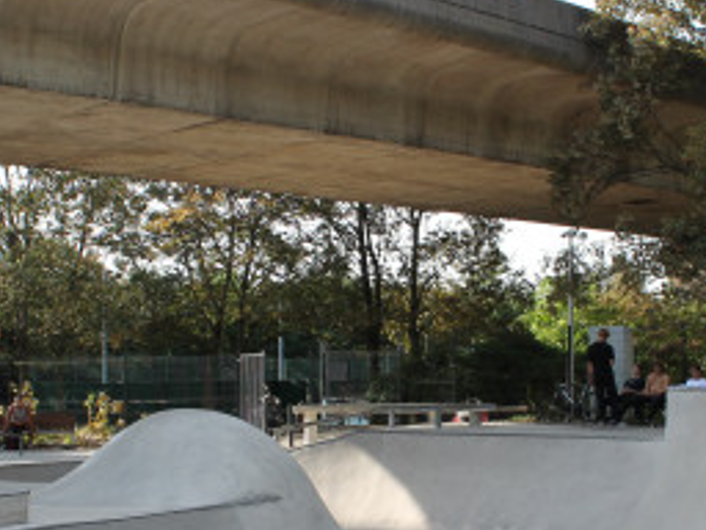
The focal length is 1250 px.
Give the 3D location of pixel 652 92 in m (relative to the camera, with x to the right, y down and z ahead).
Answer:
(5.35, -3.06, 22.52)

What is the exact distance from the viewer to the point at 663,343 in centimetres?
5060

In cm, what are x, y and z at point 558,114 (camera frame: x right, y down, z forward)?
(386, -280, 2362)

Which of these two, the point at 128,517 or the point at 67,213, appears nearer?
the point at 128,517

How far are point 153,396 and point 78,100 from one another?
12225mm

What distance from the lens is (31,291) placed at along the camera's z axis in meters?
31.7

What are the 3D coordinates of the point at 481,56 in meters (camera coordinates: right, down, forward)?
(2.02, -3.26, 19.87)

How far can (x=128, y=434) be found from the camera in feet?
38.4

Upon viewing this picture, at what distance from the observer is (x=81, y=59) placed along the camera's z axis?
1611cm

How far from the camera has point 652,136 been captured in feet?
79.2

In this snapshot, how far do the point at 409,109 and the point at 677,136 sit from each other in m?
7.84

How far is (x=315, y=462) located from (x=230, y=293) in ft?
63.2

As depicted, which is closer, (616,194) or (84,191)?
(616,194)

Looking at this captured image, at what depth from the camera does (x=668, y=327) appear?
51362 millimetres

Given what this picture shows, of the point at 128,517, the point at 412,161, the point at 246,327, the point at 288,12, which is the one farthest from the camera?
the point at 246,327

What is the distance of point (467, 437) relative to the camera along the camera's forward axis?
17.6 metres

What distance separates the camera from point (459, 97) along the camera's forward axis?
21.1 meters

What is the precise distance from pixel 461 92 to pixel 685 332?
3280 centimetres

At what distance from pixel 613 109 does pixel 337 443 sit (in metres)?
7.99

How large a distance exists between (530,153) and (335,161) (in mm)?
4090

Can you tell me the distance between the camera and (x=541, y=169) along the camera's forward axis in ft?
76.8

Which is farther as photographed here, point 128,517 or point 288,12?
point 288,12

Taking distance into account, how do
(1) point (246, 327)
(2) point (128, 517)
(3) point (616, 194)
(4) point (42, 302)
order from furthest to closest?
(1) point (246, 327)
(4) point (42, 302)
(3) point (616, 194)
(2) point (128, 517)
